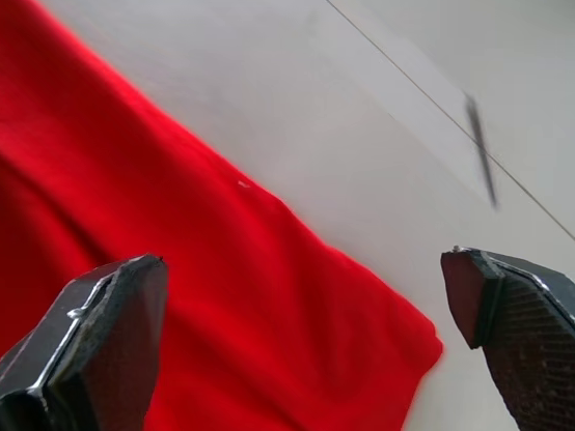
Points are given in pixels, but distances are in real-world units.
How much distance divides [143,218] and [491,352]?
0.12 m

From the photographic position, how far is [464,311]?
0.300 feet

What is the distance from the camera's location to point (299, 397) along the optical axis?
157mm

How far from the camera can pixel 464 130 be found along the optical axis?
233 mm

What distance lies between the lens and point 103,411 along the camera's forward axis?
6.0 cm

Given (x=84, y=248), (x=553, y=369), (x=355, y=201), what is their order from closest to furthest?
(x=553, y=369), (x=84, y=248), (x=355, y=201)

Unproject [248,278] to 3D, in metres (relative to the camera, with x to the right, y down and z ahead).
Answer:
(-0.015, 0.025, 0.159)

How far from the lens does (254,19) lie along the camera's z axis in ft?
0.64

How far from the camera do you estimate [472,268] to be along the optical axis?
3.40 inches

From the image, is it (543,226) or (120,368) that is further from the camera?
(543,226)

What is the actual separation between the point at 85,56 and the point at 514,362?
16.2 cm

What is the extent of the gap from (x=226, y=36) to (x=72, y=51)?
0.226 feet

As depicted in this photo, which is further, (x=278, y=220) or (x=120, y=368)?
(x=278, y=220)

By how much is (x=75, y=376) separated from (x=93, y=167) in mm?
106

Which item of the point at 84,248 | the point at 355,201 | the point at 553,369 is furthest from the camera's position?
the point at 355,201

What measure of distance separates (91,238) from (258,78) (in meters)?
0.10

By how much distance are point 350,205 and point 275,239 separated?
0.04 m

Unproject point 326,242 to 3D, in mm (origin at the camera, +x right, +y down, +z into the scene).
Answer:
(17, 12, 182)

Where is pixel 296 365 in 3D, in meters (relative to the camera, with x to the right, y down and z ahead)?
(0.003, 0.060, 0.161)

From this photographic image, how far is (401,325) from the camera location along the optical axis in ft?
0.59

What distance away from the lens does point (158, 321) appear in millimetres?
90

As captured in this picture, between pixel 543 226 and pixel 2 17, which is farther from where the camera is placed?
pixel 543 226

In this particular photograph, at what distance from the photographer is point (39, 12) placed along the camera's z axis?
144mm
